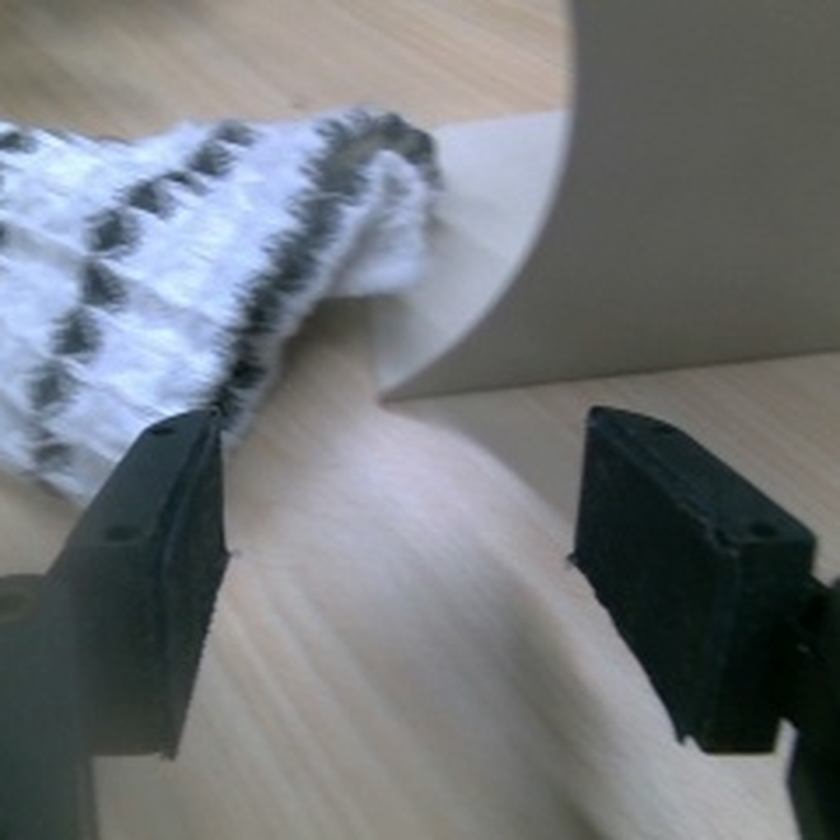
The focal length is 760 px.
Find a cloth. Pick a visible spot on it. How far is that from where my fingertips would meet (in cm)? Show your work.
Where the fingertips would meet: pixel (395, 463), depth ~ 11.2 cm
Cloth: pixel (29, 278), depth ~ 14.6 cm
Forward = object depth - fingertip depth = 14.6 - 11.2 = 3.4 cm
Right of the fingertips ~ -6.7 cm
Down from the fingertips ~ -3.4 cm
Straight-line distance = sqrt(forward**2 + right**2 + down**2) = sqrt(3.4**2 + (-6.7)**2 + (-3.4)**2) = 8.2 cm
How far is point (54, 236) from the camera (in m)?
0.143
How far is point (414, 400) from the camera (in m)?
0.153
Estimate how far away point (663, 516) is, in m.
0.079
